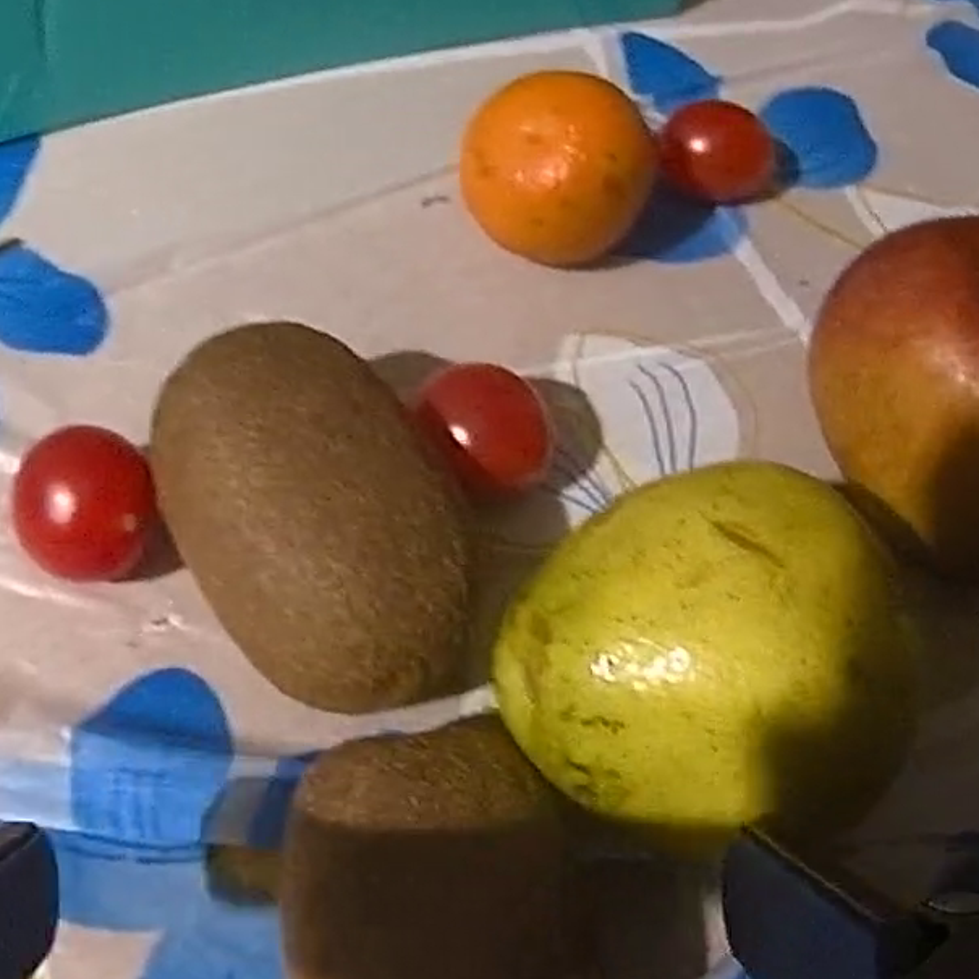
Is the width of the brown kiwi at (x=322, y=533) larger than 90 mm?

no

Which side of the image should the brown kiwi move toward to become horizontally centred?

right

